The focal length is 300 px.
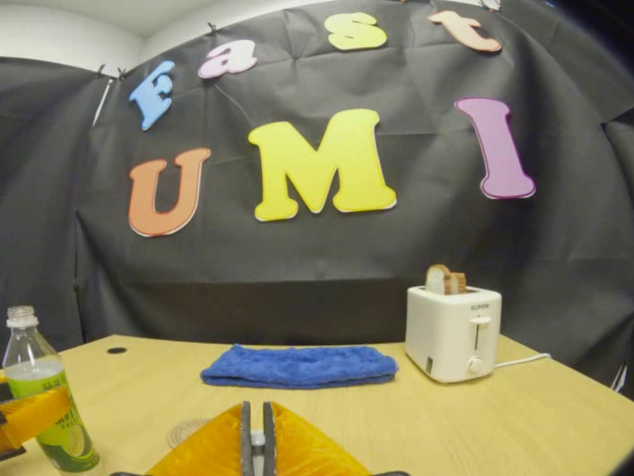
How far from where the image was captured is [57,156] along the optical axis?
0.76m

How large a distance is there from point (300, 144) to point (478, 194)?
17.60 inches

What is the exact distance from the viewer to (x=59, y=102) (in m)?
0.77

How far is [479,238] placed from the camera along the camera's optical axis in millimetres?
592

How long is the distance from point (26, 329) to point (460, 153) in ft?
2.65

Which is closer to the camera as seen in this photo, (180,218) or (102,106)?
(180,218)

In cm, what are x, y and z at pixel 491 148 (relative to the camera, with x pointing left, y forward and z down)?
(-40.9, 57.3, -24.1)

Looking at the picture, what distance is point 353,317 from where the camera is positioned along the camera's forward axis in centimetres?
64.1

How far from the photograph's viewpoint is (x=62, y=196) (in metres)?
0.76

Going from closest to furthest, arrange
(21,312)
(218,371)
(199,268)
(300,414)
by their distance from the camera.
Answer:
(21,312)
(300,414)
(218,371)
(199,268)

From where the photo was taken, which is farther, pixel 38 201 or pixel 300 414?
pixel 38 201

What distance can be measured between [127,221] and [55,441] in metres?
0.81

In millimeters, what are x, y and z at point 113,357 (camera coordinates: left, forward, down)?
(463, 516, 306)

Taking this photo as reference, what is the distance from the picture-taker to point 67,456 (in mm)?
117

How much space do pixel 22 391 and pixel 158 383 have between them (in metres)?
0.33

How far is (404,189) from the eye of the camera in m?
0.65

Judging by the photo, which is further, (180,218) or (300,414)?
(180,218)

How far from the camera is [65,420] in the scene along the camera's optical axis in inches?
5.24

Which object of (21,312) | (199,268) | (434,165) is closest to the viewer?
(21,312)

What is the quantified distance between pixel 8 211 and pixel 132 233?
0.48 m

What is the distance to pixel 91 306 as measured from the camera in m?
0.74

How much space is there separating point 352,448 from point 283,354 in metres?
0.29

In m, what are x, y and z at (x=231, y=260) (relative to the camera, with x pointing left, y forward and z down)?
(0.208, 0.708, 0.062)
